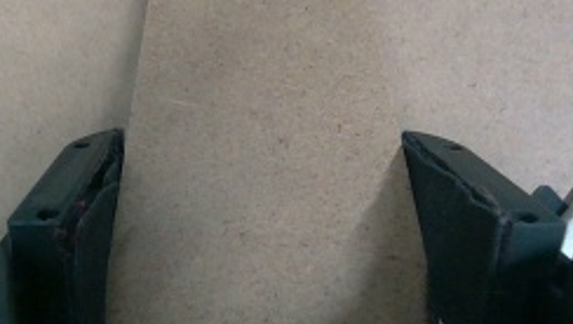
Q: Figure out whether the surface at (x=259, y=268) or the surface at (x=531, y=125) is nearer the camera. Reply in plain English.
A: Of the surface at (x=531, y=125) and the surface at (x=259, y=268), the camera is closer to the surface at (x=259, y=268).
Q: Is the separation between the point located at (x=261, y=83) and the camera under 13 cm? Answer yes or no.
A: Yes.
Q: How far is the surface at (x=299, y=116) from me, looking through this camera? Reply in plain English.
A: Along the camera's viewing axis, the surface at (x=299, y=116) is 9.3 cm out.
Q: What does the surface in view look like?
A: Plain, speckled tan board
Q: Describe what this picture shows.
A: Two dark gripper fingers sit at the left and right edges, with a plain, speckled tan panel between them and a similar tan surface around it.
